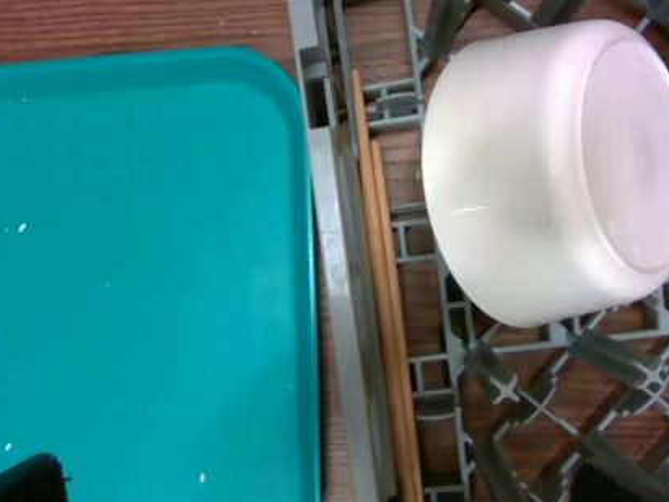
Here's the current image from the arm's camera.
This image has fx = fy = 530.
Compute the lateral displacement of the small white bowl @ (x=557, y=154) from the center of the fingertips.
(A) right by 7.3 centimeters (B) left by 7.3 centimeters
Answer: A
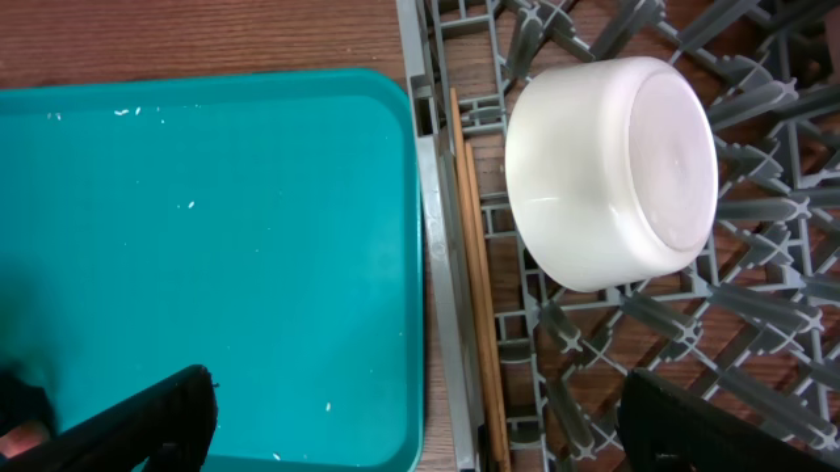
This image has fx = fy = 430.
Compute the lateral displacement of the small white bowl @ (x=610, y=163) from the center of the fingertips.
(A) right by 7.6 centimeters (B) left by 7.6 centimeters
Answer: A
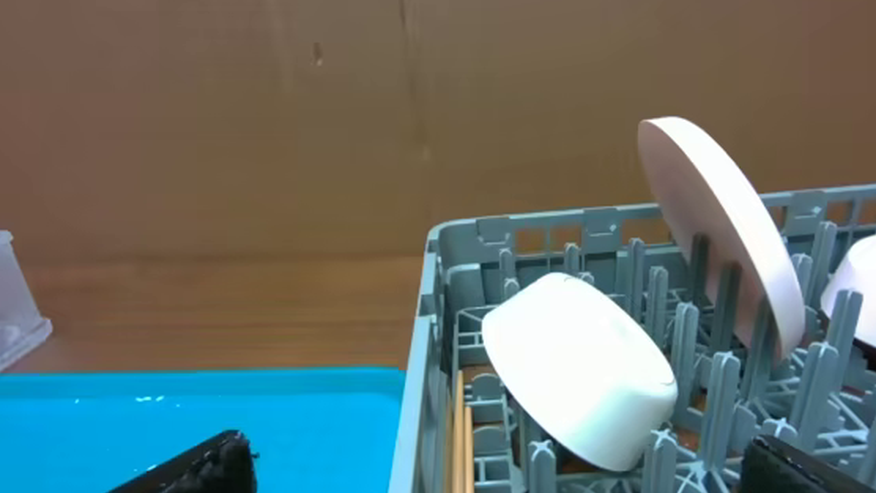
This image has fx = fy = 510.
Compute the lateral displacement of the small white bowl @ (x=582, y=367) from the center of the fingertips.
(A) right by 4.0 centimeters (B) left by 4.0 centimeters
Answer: A
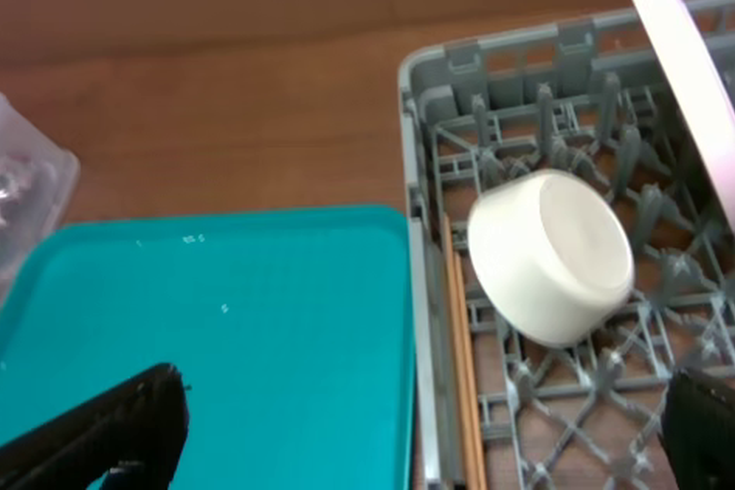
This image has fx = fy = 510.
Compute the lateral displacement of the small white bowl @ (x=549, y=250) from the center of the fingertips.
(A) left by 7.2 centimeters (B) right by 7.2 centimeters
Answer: B
